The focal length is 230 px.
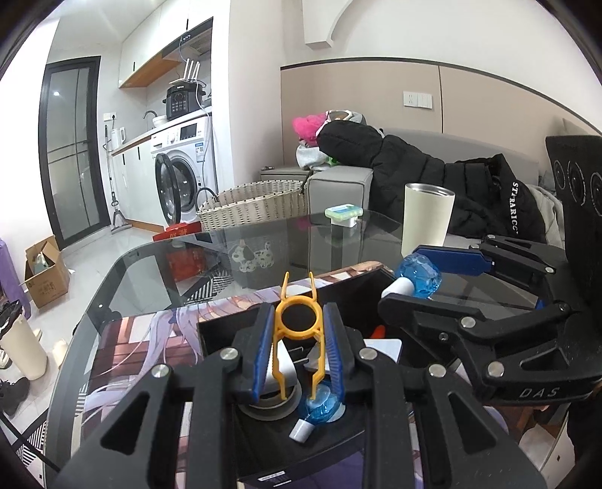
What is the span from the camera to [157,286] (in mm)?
332

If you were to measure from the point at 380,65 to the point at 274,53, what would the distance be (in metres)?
0.688

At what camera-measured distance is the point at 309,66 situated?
114.7 centimetres

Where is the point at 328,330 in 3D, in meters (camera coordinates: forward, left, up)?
(0.099, -0.013, -0.036)

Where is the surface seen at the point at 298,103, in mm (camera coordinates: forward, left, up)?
(1298, 8, 963)

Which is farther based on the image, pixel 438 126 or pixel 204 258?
pixel 438 126

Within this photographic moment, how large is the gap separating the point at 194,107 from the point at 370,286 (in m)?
1.549

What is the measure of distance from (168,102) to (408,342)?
173.3 centimetres

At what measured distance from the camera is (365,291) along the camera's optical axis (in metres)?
0.213

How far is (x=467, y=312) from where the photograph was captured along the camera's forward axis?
80 millimetres

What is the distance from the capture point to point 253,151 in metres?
1.204

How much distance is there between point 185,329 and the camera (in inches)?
9.41

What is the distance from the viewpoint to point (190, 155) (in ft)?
3.653

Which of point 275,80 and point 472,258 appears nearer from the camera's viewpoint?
point 472,258

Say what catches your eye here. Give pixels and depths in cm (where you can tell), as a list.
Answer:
- woven basket [256, 207]: 86.0 cm
- small green case [344, 213]: 49.3 cm
- cream tumbler [427, 218]: 30.2 cm
- black jacket [452, 177]: 72.3 cm
- black open box [226, 331]: 16.5 cm
- dark glass table [158, 271]

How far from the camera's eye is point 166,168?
1.069 metres

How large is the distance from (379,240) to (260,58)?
1.328 meters

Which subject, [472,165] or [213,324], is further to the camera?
[472,165]
